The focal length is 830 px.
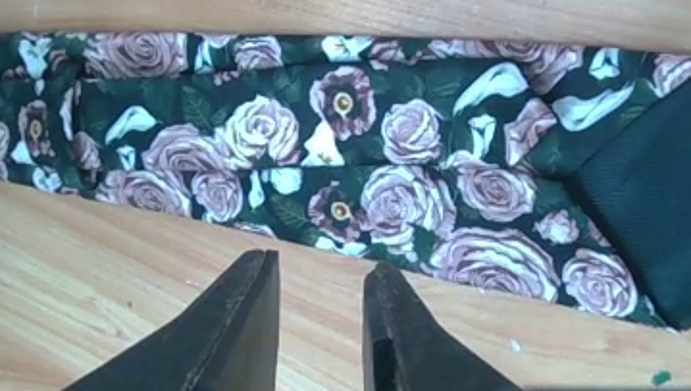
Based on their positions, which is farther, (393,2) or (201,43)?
(201,43)

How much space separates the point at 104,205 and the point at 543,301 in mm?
176

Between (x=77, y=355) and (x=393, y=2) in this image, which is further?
(x=77, y=355)

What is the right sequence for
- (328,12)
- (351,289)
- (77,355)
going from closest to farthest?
(328,12) < (351,289) < (77,355)

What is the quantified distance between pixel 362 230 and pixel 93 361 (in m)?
0.156

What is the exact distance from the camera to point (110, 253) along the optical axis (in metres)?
0.334

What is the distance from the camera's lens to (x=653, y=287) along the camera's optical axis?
0.758 ft

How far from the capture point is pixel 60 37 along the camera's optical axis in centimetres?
30.7

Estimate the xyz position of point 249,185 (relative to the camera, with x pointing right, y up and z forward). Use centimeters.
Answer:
(-3.3, 0.3, 28.2)

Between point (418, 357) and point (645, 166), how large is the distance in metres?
0.150

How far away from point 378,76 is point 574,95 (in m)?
0.058

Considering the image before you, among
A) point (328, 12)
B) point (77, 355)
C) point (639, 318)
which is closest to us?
point (639, 318)

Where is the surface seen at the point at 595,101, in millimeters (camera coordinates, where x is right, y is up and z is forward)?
(68, 26, 223)

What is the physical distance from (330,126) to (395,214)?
3.5 centimetres

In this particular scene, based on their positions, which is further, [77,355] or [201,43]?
[77,355]

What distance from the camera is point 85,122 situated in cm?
30.3

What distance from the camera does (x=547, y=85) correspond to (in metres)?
0.230

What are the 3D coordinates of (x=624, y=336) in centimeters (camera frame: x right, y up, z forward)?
(8.2, -4.1, 24.4)

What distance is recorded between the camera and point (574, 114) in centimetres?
22.7

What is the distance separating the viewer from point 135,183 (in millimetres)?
306

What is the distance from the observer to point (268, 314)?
139mm

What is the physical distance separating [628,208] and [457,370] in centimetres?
15.3

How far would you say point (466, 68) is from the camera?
0.236 metres
